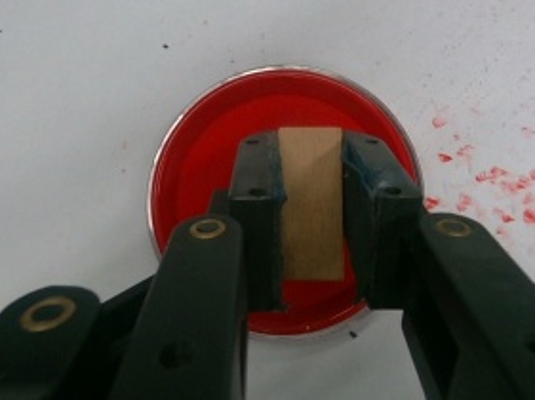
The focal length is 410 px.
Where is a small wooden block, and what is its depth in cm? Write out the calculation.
Pixel: (309, 143)
Edges: (310, 128), (312, 278)
Size in pixels = sqrt((312 - 310)^2 + (278 - 128)^2) = 150 px
Real size ≈ 3.8 cm
Depth = focal length * real size / size in pixels = 410 * 3.8 / 150 = 10.4 cm
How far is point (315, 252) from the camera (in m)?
0.10
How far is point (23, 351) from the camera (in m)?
0.05
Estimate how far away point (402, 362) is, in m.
0.12
